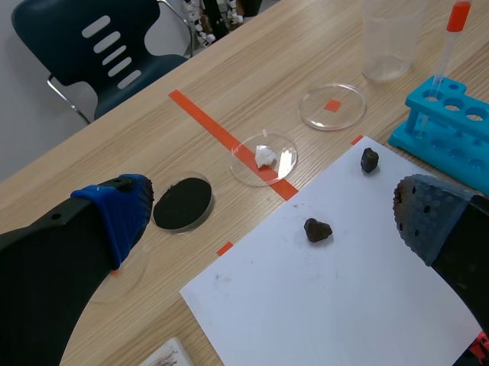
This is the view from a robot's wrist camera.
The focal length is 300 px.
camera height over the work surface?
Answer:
311 mm
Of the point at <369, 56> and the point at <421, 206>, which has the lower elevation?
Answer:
the point at <369, 56>
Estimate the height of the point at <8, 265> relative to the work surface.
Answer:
267 mm
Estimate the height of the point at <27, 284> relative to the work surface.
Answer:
261 mm
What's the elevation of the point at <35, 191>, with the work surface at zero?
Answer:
0 mm
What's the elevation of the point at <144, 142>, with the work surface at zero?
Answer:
0 mm
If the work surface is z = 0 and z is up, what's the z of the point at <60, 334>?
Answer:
245 mm
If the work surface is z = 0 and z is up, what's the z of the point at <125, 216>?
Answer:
239 mm
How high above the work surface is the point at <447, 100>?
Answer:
71 mm
